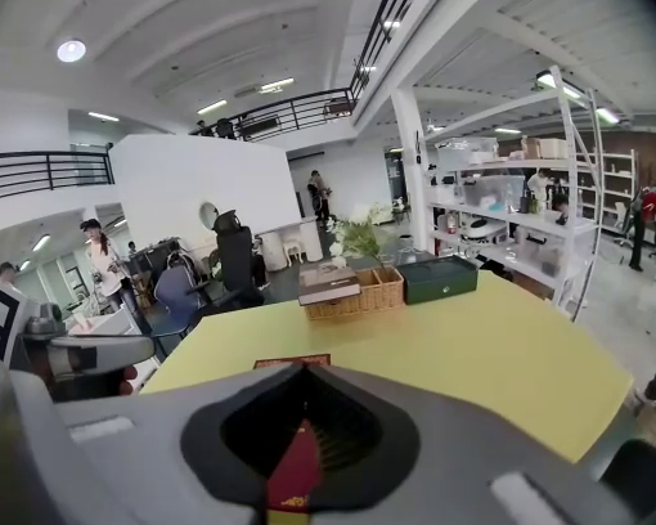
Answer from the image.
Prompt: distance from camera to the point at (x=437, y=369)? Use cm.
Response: 35.0 cm

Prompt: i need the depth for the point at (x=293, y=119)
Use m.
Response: 4.400 m

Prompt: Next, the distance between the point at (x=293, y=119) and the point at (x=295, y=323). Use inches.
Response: 217.8 in

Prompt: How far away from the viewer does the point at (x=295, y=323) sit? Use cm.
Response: 59.4 cm

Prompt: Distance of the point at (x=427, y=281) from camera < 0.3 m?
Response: no

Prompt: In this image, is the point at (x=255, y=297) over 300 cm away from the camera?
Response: no

